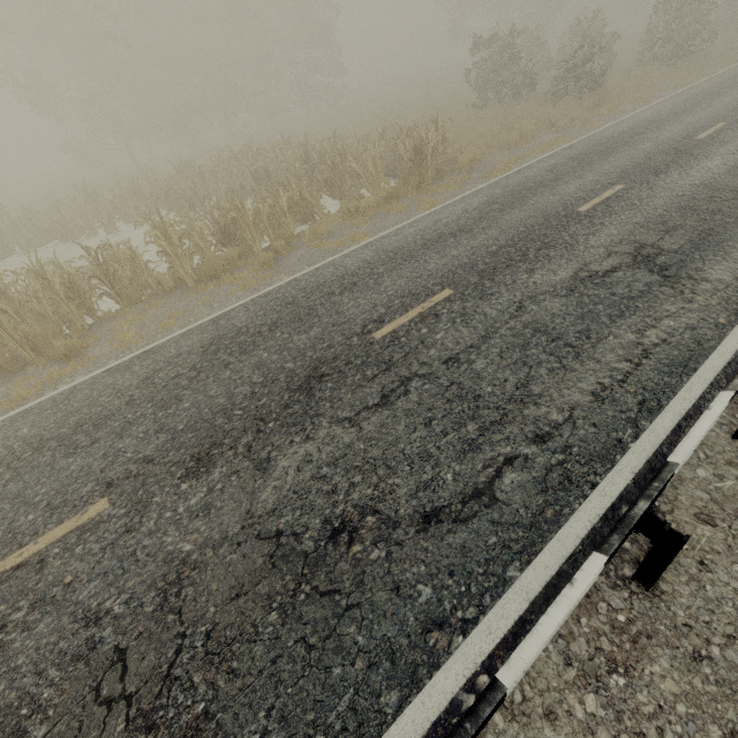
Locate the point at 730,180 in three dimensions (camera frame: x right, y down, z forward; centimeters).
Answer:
(777, -405, 793)

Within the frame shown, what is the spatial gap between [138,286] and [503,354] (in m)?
9.69

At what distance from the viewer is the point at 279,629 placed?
10.1ft

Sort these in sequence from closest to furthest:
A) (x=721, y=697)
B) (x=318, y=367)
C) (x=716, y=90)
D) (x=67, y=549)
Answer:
1. (x=721, y=697)
2. (x=67, y=549)
3. (x=318, y=367)
4. (x=716, y=90)

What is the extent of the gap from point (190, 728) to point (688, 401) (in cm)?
550

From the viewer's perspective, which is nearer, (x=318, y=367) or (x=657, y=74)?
(x=318, y=367)

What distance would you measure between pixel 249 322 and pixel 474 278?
4329 mm

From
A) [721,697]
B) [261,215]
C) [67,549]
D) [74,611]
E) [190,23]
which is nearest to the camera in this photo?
[721,697]

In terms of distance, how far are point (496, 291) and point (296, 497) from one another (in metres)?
4.61

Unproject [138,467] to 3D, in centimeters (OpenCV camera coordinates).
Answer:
(-292, 125, 468)

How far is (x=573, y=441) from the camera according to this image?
3926 millimetres

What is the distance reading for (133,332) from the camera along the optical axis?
8.30 metres

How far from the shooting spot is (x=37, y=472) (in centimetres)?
498

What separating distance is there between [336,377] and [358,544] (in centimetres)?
242

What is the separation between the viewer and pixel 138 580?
3.56 meters

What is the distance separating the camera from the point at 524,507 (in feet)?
11.5

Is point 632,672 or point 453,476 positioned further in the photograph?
point 453,476

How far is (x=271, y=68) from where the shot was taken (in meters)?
31.2

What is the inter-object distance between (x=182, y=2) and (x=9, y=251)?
27.1m

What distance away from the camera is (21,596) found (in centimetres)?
364

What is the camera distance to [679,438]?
12.5 ft
